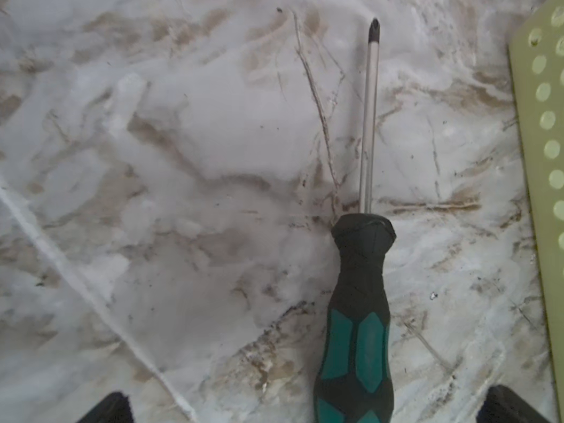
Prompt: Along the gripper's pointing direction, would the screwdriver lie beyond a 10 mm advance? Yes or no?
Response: yes

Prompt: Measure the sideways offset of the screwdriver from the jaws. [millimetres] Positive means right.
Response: 19

